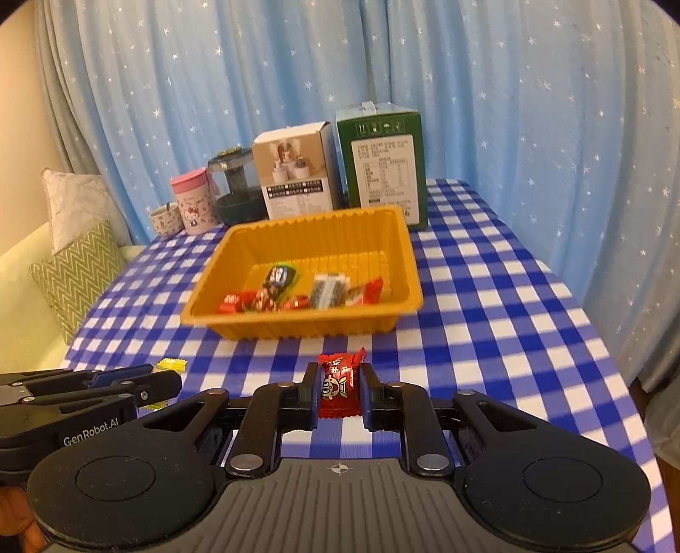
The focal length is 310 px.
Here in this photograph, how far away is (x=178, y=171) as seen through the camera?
0.98 meters

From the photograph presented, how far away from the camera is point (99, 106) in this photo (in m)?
0.85

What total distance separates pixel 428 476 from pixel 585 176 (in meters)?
0.92

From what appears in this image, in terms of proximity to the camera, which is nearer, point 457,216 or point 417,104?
point 457,216

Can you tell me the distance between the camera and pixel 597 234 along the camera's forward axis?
70.8cm

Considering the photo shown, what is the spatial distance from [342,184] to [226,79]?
0.51 metres

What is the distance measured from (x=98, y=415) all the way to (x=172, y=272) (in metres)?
0.53

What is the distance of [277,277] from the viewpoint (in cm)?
44.8

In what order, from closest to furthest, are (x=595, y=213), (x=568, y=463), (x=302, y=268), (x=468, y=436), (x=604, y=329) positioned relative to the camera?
(x=568, y=463)
(x=468, y=436)
(x=302, y=268)
(x=595, y=213)
(x=604, y=329)

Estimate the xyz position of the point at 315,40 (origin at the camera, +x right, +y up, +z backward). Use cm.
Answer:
(-5.4, 57.0, -54.6)

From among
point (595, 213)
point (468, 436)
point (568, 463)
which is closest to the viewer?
point (568, 463)

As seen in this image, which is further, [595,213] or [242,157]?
[595,213]

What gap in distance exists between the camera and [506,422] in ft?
0.23

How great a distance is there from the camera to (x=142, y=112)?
0.84 m

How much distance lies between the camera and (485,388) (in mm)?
279

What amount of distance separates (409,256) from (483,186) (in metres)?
0.55

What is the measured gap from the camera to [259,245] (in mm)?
492

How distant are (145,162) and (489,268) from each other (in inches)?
50.28

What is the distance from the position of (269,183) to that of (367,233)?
238mm

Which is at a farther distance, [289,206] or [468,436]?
[289,206]

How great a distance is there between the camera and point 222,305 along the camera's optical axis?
0.38 m

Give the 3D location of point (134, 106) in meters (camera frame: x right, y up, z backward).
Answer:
(-0.790, 0.721, -0.870)

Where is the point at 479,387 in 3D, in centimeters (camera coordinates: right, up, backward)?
(13.7, -9.1, -28.1)
